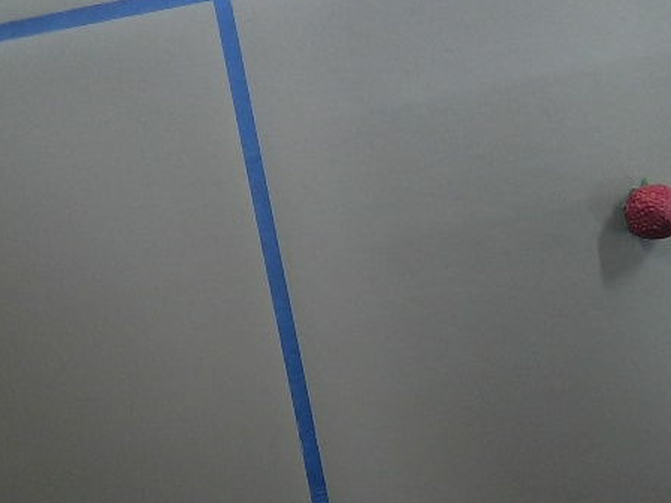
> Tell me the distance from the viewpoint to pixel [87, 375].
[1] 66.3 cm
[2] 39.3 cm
2
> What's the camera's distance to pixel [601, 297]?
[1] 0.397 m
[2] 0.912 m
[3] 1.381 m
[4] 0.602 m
1
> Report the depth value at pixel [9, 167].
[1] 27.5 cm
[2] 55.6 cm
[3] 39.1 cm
3
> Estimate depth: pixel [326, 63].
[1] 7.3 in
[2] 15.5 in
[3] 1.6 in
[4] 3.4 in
2
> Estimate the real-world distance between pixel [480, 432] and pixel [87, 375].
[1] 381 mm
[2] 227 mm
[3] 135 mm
2
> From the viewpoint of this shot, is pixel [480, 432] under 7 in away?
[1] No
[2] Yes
1
